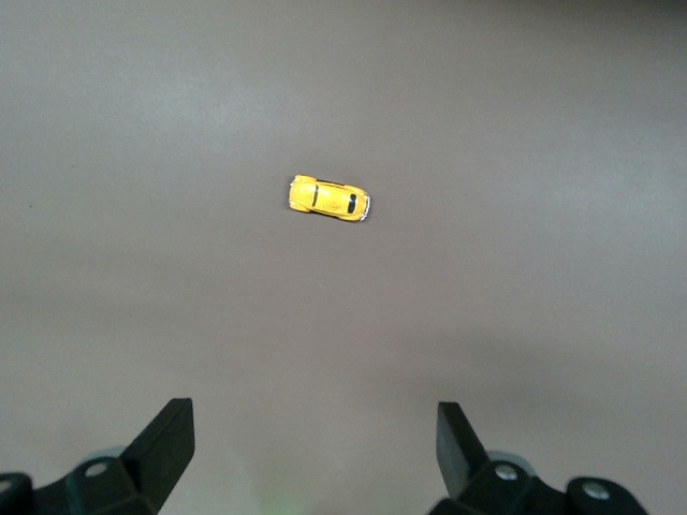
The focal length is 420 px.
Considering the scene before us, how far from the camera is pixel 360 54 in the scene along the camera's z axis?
0.563 meters

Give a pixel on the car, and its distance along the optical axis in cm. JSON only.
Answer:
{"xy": [329, 199], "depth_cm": 54.7}

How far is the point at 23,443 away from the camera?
2.135 ft

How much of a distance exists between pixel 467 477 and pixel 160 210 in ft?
1.913

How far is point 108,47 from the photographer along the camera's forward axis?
0.570 m

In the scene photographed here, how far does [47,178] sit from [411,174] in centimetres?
52.4

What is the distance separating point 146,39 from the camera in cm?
56.7

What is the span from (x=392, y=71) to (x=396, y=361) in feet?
1.350

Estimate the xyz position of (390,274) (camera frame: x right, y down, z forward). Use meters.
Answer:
(0.063, 0.022, 0.601)

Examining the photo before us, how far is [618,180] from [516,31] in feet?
0.817

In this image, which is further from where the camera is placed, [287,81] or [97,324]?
[97,324]

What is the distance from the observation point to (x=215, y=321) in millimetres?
616

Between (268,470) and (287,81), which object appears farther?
(268,470)

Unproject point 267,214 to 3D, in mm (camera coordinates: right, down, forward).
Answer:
(-112, -65, 594)

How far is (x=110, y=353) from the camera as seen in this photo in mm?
627

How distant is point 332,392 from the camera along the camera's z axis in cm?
62.6

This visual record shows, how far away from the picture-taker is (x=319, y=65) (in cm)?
56.6

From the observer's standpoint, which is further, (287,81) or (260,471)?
(260,471)
